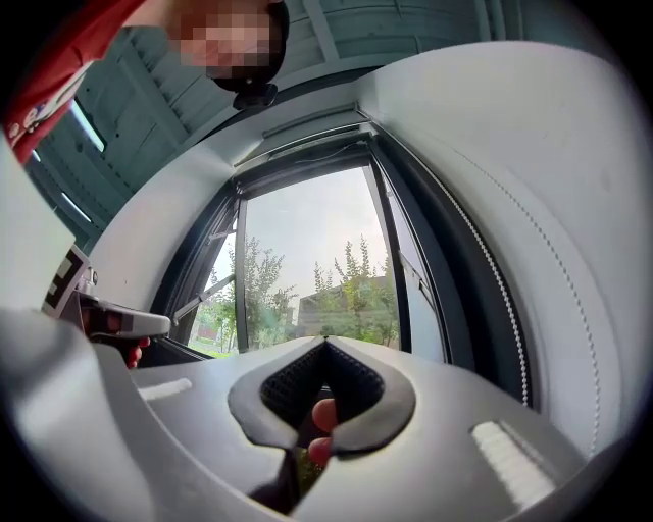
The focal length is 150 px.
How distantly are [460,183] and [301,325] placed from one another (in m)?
0.601

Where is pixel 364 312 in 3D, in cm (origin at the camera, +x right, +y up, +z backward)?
(13.7, -17.1, -50.4)

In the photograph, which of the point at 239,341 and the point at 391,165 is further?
the point at 239,341

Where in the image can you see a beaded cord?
[520, 352]

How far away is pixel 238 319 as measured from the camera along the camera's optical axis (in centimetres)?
61.4

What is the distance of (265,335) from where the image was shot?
59.3 cm

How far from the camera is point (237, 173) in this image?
689 mm

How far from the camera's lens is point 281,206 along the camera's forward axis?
26.81 inches

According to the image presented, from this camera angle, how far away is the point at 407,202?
0.274 m

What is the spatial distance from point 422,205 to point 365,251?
0.297 meters

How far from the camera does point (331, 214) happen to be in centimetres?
60.3

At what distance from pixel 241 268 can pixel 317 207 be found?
0.443 m

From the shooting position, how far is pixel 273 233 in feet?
2.174

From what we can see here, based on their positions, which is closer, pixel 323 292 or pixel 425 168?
pixel 425 168

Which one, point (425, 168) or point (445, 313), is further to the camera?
point (425, 168)

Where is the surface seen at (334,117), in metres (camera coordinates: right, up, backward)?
(0.060, 0.903, -0.758)

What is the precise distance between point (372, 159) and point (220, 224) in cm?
69.4

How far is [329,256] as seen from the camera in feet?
1.887
